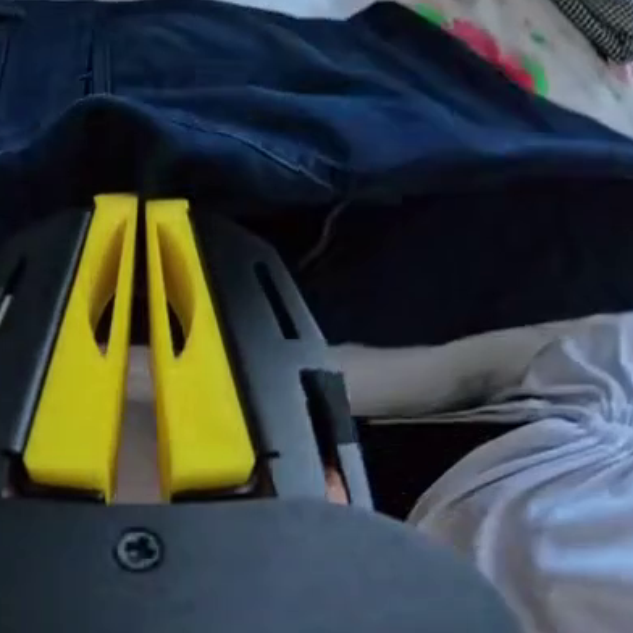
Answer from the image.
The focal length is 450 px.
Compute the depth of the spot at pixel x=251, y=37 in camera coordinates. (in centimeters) 37 centimeters
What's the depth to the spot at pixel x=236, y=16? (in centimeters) 37 centimeters
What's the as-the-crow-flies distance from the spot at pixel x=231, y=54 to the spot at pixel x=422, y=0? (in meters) 0.45 meters
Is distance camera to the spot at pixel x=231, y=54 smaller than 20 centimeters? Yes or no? no
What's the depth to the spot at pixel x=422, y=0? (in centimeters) 62 centimeters
